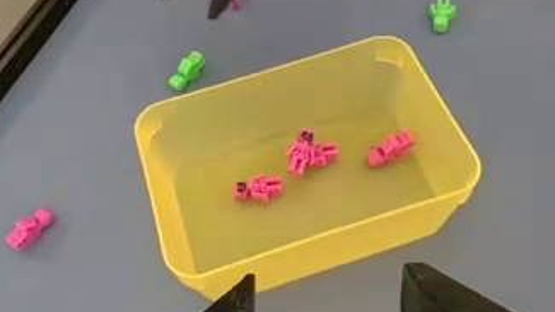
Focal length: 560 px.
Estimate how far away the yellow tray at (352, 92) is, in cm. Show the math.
True size: about 13.4 cm
Edges: (278, 67), (338, 265)
Size in pixels = sqrt((338 - 278)^2 + (265 - 67)^2) = 207 px
Depth = focal length * true size / size in pixels = 560 * 13.4 / 207 = 36.3 cm
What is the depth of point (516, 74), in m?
0.420
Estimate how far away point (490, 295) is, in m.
0.338
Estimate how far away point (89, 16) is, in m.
0.505
